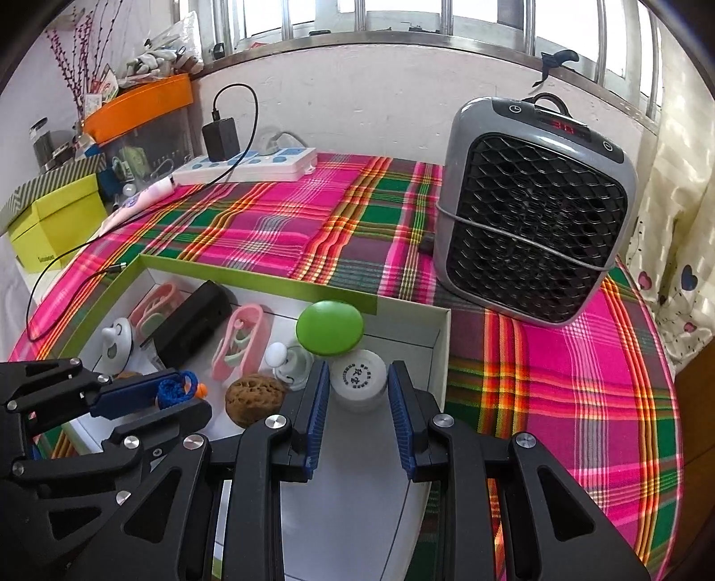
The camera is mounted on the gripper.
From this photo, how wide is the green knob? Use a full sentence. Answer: The breadth of the green knob is about 0.033 m.
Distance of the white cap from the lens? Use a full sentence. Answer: The distance from the camera to the white cap is 0.119 m.
